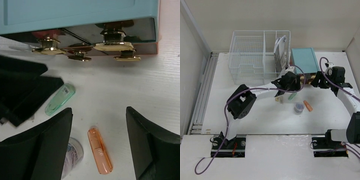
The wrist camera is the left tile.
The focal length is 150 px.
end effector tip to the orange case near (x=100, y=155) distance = 15 cm
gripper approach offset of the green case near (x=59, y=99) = 10 cm
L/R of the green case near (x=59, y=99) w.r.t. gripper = left
